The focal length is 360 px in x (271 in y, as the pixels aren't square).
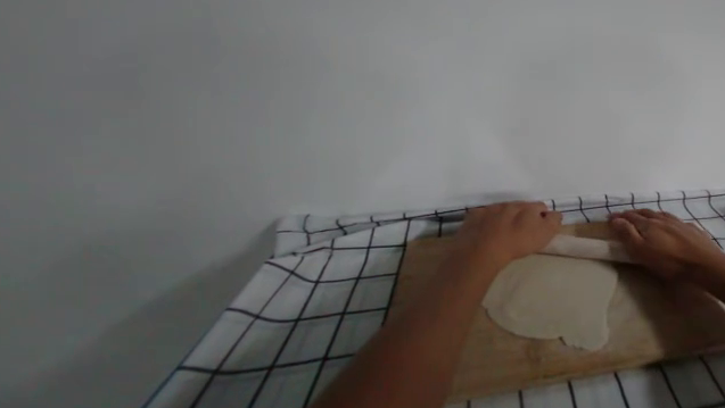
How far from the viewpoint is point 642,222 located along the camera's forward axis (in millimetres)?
323

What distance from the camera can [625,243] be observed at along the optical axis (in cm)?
31.7

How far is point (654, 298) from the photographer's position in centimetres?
29.5

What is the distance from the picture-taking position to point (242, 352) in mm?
414

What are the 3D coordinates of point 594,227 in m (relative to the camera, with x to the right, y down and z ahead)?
(0.259, 0.056, 0.400)

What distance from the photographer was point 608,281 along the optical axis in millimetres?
325

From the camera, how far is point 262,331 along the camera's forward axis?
0.43 metres

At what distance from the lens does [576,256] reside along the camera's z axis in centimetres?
35.1

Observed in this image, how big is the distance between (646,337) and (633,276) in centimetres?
7.3

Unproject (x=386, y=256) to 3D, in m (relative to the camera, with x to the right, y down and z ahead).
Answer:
(0.027, 0.079, 0.472)

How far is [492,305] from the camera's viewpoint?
35.3cm

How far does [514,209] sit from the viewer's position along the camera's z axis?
390 mm

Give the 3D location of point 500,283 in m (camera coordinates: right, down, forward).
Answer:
(0.123, 0.108, 0.366)
